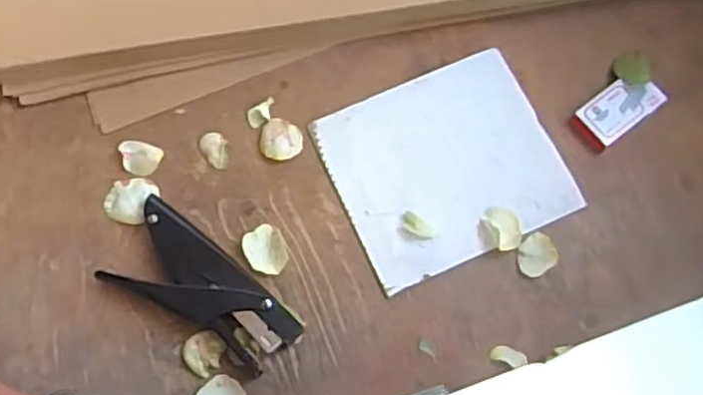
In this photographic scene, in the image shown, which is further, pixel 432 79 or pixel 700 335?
pixel 432 79

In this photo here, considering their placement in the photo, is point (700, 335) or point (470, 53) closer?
point (700, 335)

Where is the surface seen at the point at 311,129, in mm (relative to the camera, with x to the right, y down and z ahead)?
(-33, -56, 573)

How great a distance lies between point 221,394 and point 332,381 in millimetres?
80

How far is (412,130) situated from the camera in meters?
0.57

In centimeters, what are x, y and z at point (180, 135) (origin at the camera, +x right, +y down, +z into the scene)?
(-13.9, -5.1, 56.9)

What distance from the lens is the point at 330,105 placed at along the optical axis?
1.898 feet

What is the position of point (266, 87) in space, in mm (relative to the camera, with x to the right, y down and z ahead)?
(-71, -92, 584)

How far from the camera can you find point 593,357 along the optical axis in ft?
1.07

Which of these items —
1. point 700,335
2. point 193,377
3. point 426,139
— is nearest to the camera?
point 700,335

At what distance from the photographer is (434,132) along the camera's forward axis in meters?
0.57

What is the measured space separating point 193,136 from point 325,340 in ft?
0.65

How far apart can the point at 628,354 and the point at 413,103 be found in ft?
0.98

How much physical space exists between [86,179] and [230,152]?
0.12m

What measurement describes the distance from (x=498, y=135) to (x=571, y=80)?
79 mm

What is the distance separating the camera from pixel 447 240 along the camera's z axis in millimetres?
541

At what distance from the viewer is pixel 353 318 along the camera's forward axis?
528 millimetres

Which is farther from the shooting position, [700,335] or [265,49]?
[265,49]

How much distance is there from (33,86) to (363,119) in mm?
267

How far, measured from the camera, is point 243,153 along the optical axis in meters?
0.57

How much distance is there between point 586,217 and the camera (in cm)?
55.4

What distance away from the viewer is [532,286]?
1.747 feet

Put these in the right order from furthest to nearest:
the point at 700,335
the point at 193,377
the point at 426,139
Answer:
the point at 426,139
the point at 193,377
the point at 700,335
